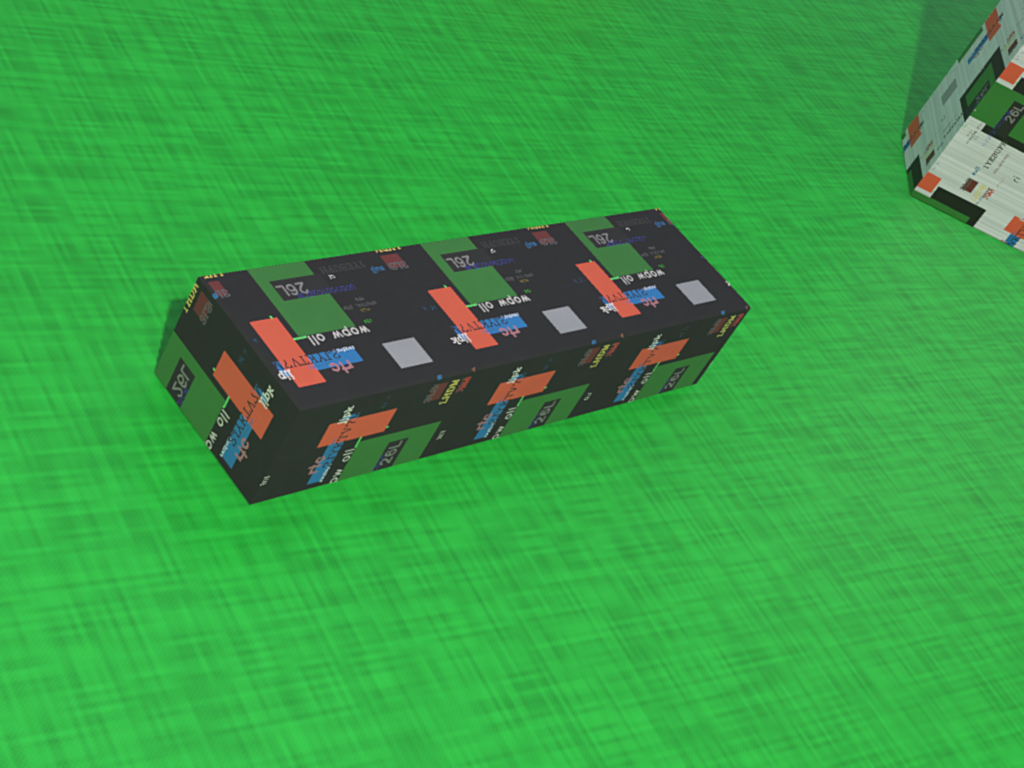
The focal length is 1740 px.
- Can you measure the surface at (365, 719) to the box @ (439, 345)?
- 107 mm.
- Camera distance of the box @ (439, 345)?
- 472 mm.
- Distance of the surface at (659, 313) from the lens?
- 534 mm.
